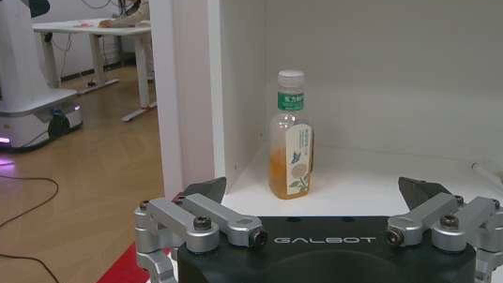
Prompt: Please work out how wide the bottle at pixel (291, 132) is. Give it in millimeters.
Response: 68 millimeters.

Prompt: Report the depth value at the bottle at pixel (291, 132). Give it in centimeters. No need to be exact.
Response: 56 centimeters.

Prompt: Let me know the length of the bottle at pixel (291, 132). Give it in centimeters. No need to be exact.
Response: 21 centimeters.

